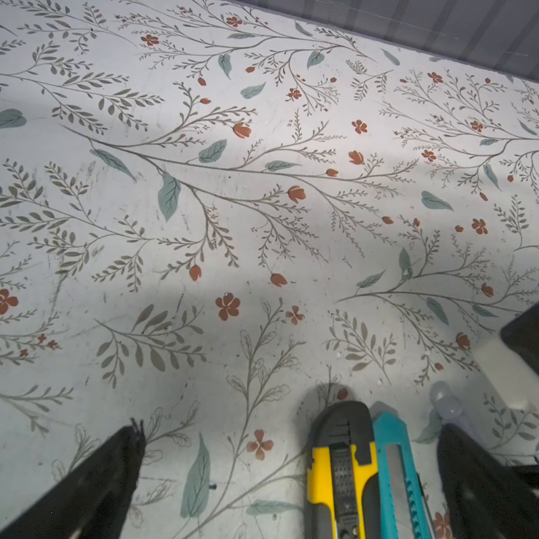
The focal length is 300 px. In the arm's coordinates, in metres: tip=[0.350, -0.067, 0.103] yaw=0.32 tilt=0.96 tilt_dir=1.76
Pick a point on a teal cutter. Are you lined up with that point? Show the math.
Teal cutter: pixel (400, 470)
Spot straight below the gripper: (255, 442)
Gap right in the picture ≈ 0.086 m
Gap up in the picture ≈ -0.015 m
Picture right, in the arm's axes = (cos(yaw), sin(yaw)) = (cos(0.32), sin(0.32)) = (0.949, 0.315)
Picture up, in the arm's axes = (-sin(yaw), cos(yaw)) = (-0.315, 0.949)
Move = gap right × picture right + gap up × picture up = 0.086 × (0.949, 0.315) + (-0.015) × (-0.315, 0.949) = (0.086, 0.013) m
Goal = tip + move = (0.350, -0.067) + (0.086, 0.013) = (0.436, -0.054) m
Length of the move = √(0.086² + 0.013²) = 0.087 m
Lined up (within 0.02 m)? 0.087 ≥ 0.02, so no
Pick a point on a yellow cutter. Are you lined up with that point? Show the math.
Yellow cutter: pixel (342, 466)
Spot straight below the gripper: (255, 442)
Gap right in the picture ≈ 0.045 m
Gap up in the picture ≈ -0.011 m
Picture right, in the arm's axes = (cos(yaw), sin(yaw)) = (cos(0.32), sin(0.32)) = (0.949, 0.315)
Picture up, in the arm's axes = (-sin(yaw), cos(yaw)) = (-0.315, 0.949)
Move = gap right × picture right + gap up × picture up = 0.045 × (0.949, 0.315) + (-0.011) × (-0.315, 0.949) = (0.046, 0.004) m
Goal = tip + move = (0.350, -0.067) + (0.046, 0.004) = (0.396, -0.063) m
Length of the move = √(0.046² + 0.004²) = 0.046 m
Lined up (within 0.02 m)? 0.046 ≥ 0.02, so no
